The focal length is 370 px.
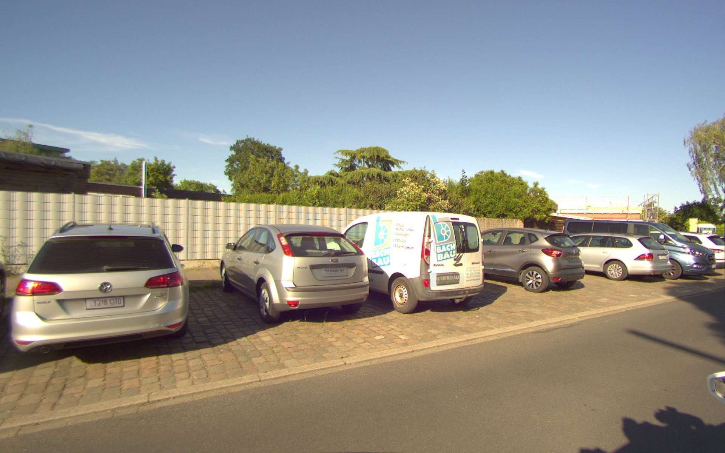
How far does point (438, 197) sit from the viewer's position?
16302 mm

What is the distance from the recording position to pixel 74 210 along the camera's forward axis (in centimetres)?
911

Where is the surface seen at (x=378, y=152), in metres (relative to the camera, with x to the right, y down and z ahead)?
(0.74, -4.25, 21.42)

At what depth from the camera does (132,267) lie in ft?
13.1

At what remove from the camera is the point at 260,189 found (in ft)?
69.7

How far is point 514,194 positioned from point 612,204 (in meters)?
20.8

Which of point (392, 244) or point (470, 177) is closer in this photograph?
point (392, 244)

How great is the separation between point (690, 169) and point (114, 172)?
7630 cm

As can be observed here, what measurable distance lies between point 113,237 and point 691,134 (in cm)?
4781

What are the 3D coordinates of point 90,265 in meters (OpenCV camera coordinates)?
(-2.88, 0.36, 3.88)

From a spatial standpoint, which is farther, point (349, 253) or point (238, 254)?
point (238, 254)

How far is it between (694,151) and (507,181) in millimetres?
33861

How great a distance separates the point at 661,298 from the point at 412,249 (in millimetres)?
6735

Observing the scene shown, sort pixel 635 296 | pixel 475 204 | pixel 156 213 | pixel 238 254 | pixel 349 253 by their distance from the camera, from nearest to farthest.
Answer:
pixel 349 253, pixel 238 254, pixel 635 296, pixel 156 213, pixel 475 204

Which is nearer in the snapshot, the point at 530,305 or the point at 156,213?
the point at 530,305

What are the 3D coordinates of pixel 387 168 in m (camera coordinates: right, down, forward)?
(1.31, -3.47, 22.05)

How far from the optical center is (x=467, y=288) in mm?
6899

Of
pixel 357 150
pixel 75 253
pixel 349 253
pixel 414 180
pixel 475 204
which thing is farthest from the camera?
pixel 357 150

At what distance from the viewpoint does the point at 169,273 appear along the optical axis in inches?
170

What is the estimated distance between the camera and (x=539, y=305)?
7353 mm

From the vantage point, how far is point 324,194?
56.8ft

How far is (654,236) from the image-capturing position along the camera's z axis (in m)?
13.2

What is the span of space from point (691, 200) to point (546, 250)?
48298 millimetres
